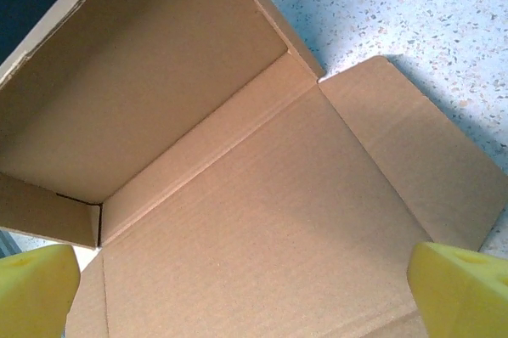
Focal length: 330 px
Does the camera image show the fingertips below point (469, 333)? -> no
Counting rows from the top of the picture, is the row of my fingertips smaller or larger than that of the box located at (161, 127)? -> larger
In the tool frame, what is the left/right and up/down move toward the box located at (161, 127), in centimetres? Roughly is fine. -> left by 7; down by 6
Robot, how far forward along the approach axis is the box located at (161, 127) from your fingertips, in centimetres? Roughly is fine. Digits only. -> 22
